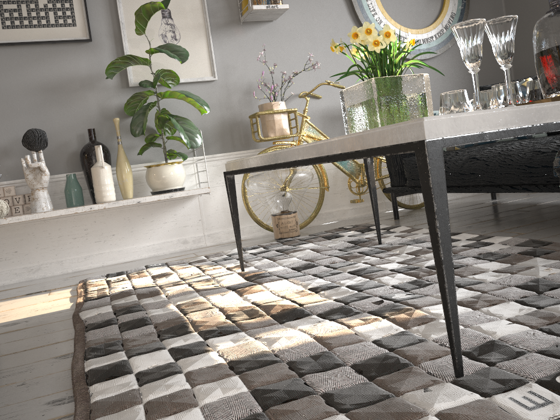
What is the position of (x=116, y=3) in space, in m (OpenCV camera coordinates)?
(-1.04, -1.31, 3.33)

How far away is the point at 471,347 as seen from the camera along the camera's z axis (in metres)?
1.15

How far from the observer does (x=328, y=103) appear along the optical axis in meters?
3.86

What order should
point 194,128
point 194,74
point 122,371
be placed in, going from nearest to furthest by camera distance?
1. point 122,371
2. point 194,128
3. point 194,74

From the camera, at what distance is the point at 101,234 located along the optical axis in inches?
132

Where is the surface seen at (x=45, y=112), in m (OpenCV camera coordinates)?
(-1.42, -0.59, 3.21)

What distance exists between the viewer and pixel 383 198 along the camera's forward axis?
4.04 metres

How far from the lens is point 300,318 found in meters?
1.55

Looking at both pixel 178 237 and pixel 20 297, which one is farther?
pixel 178 237

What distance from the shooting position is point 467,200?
4.00 meters

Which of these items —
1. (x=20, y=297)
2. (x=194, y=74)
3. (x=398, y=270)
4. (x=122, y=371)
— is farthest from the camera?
(x=194, y=74)

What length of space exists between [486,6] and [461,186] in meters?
2.34

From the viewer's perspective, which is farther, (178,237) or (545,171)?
(178,237)

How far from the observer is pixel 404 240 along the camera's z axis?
2.54 m

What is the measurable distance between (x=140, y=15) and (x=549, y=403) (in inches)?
117

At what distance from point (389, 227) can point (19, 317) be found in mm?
1904

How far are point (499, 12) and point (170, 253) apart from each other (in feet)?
11.0

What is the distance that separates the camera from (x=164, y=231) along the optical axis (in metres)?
3.48

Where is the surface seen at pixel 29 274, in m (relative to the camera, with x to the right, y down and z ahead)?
(-1.49, 0.38, 3.20)

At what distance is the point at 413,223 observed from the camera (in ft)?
10.5

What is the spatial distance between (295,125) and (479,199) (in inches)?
58.1

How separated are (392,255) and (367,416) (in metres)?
1.41

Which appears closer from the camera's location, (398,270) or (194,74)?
(398,270)
